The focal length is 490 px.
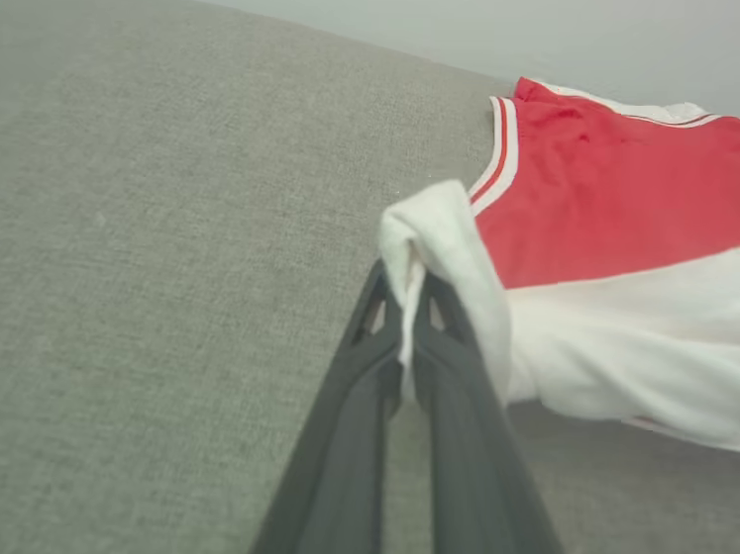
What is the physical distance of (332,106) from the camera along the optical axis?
0.28 metres

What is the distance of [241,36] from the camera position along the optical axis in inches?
13.40

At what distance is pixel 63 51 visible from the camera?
0.948 ft

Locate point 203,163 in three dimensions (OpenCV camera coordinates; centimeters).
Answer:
(-7.6, -5.3, 23.0)

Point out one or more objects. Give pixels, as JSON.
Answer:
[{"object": "garment", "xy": [687, 220]}]

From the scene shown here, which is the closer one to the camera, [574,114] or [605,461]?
[605,461]

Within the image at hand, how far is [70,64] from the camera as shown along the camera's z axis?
0.917ft

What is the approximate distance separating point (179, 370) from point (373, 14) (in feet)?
1.60

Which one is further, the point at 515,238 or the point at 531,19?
the point at 531,19

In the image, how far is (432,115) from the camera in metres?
0.30

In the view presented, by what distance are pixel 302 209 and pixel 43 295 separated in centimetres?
9.7

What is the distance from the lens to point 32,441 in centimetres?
14.7

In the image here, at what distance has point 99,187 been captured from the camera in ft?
0.70

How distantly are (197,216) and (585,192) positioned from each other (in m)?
0.19

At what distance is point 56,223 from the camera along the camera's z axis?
0.20 metres

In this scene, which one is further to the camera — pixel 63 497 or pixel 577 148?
pixel 577 148

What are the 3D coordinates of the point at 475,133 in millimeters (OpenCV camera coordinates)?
(65, -89, 289)

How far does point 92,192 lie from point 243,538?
0.493 ft
